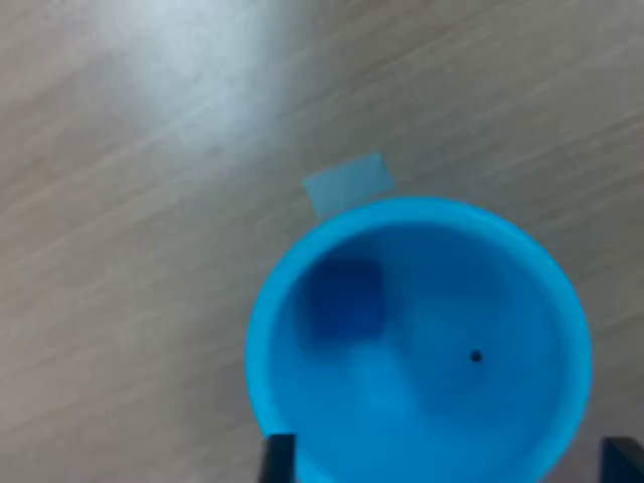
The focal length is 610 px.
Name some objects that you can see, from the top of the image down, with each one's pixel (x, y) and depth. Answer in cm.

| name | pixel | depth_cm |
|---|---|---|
| light blue tape piece | [336, 189] | 24.9 |
| blue plastic bowl | [414, 339] | 25.0 |

